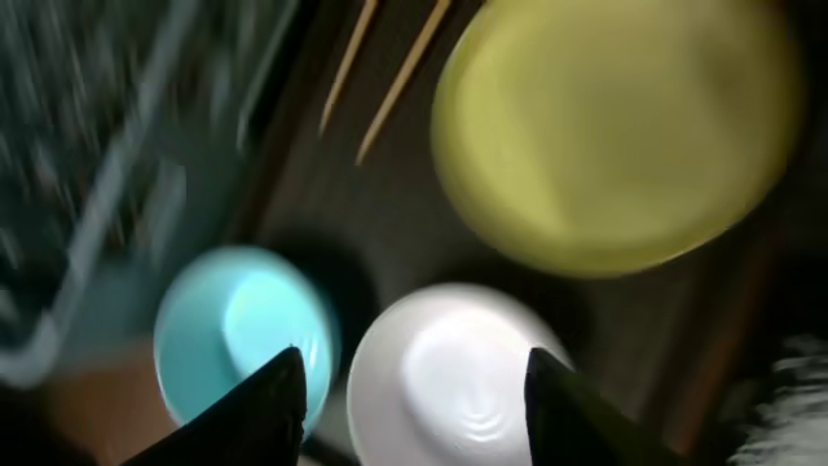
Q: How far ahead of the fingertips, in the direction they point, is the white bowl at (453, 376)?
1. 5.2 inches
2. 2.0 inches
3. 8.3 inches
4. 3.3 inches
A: 1
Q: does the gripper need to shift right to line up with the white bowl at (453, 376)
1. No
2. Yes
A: 2
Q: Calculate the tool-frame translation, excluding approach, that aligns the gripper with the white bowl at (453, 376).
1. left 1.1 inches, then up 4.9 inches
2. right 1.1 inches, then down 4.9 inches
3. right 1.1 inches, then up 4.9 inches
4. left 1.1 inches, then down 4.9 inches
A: 2
